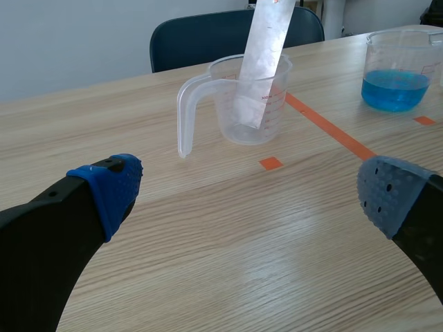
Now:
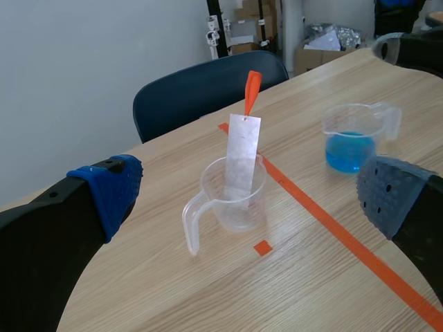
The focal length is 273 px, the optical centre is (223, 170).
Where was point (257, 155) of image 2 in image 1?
[283, 54]
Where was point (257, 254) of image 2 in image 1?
[262, 168]
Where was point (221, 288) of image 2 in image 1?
[209, 193]
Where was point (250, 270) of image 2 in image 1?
[251, 181]
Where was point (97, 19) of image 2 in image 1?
out of view
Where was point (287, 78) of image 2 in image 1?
[323, 40]
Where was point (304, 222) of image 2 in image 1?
[326, 146]
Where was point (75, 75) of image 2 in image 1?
[103, 23]
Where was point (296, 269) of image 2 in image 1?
[310, 187]
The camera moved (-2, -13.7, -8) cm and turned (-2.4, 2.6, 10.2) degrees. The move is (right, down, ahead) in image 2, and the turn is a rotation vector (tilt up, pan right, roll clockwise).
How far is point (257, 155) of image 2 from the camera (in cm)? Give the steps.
Same point in image 1: (283, 54)
Lens distortion: small
With the camera's turn undone = (283, 54) rotated by (2.4, -2.6, -10.2) degrees = (249, 33)
Shift in y = 33 - 155 = -122 px
Pixels from centre = 33 - 170 = -137 px
Depth = (focal length * move down - pixels from centre * move ahead) / shift = (273 * (-13.7) - (-137) * (-8)) / (-122) = (-3740.1 - 1096) / (-122) = -4836.1 / (-122) = 39.6 cm
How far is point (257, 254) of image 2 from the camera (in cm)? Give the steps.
Same point in image 1: (262, 168)
Lens distortion: small
With the camera's turn undone = (262, 168) rotated by (2.4, -2.6, -10.2) degrees = (248, 151)
Shift in y = 151 - 254 = -103 px
Pixels from centre = 151 - 170 = -19 px
Depth = (focal length * move down - pixels from centre * move ahead) / shift = (273 * (-13.7) - (-19) * (-8)) / (-103) = (-3740.1 - 152) / (-103) = -3892.1 / (-103) = 37.8 cm
